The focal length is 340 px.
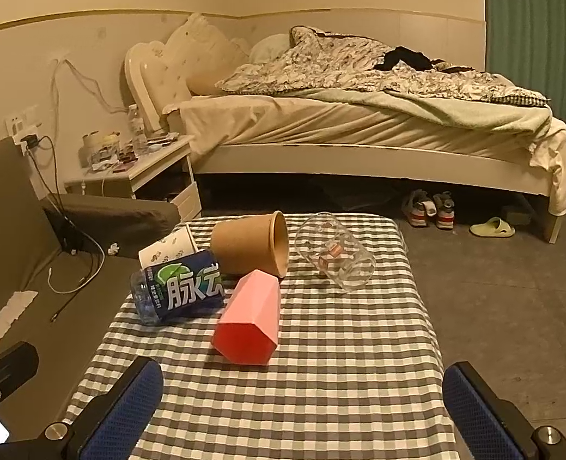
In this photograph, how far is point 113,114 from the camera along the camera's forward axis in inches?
55.20

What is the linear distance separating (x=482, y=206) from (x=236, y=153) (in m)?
1.274

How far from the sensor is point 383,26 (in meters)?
2.286

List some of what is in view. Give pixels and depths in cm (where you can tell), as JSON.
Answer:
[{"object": "clear glass", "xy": [337, 250]}, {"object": "white patterned paper cup", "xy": [168, 247], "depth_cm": 43.3}, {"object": "blue-labelled water bottle", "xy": [178, 294]}, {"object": "brown paper cup", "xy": [252, 243], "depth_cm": 41.2}, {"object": "pink faceted cup", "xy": [249, 318], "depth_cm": 30.5}, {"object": "checked table", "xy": [282, 454], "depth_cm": 24.0}]

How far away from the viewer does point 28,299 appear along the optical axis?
76.3 cm

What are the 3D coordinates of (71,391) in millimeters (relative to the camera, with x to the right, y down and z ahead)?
(-437, 310, 524)

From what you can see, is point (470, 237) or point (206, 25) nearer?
point (470, 237)

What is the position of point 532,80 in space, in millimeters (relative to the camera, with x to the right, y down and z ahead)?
(2126, -1392, 2122)

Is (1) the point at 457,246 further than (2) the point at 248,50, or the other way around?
(2) the point at 248,50

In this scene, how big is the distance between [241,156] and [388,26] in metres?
1.834

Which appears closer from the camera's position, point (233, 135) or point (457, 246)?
point (457, 246)

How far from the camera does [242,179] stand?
1913 mm

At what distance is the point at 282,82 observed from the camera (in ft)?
4.734

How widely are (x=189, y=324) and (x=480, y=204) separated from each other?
1649 millimetres

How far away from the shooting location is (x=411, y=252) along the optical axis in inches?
52.47

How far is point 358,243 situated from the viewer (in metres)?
0.497

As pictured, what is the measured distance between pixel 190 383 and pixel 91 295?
61.5 centimetres

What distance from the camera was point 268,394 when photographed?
0.973 feet
